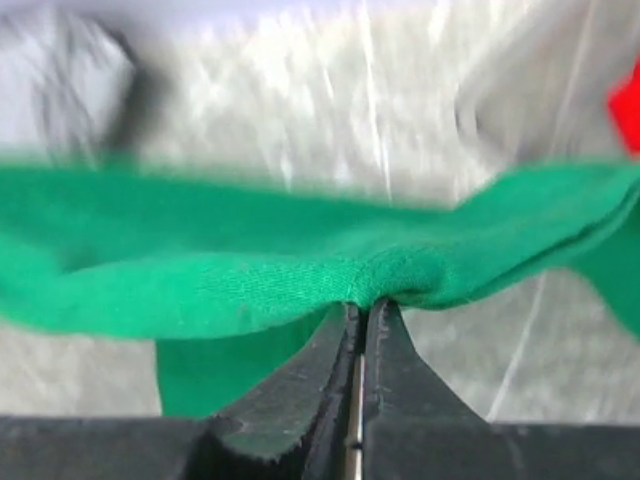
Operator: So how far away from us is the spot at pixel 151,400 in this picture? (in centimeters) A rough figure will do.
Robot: 64 cm
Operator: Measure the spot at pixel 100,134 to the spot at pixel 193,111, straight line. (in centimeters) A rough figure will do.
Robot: 10 cm
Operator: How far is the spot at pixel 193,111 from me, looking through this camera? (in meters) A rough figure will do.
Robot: 0.74 m
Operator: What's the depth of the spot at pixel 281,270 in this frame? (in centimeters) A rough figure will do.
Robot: 16 cm
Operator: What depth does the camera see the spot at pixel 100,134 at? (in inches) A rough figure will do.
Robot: 28 in
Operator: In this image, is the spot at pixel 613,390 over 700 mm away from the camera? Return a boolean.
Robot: False
